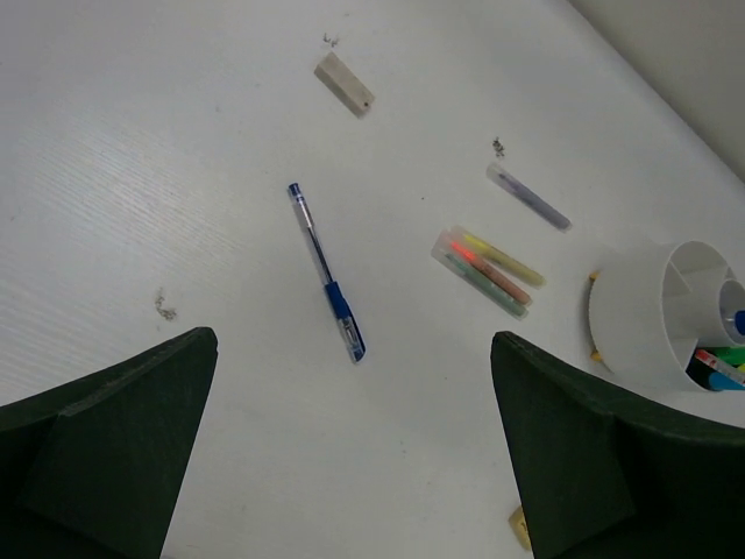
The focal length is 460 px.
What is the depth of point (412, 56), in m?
0.440
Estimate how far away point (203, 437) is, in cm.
30.8
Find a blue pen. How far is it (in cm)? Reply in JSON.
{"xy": [347, 325], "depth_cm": 36.3}
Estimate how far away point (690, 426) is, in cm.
7.2
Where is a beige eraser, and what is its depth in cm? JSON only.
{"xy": [332, 70], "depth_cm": 38.4}
